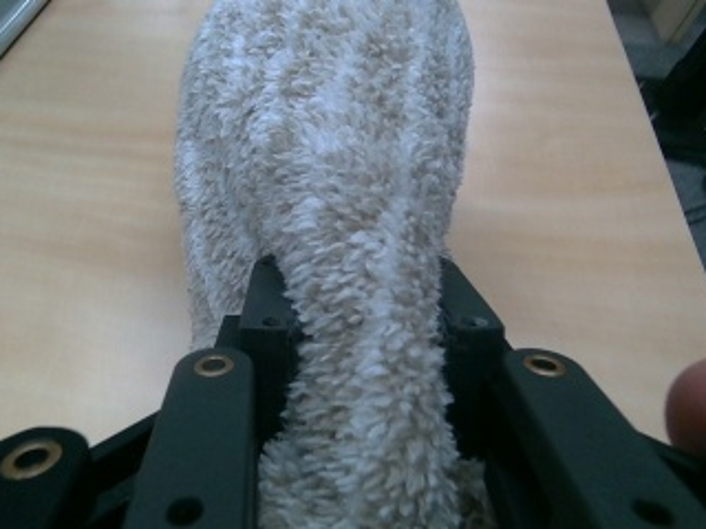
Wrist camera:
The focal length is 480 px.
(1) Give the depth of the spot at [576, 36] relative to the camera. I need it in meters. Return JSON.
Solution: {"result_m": 0.280}
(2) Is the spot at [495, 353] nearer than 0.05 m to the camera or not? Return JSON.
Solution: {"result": false}
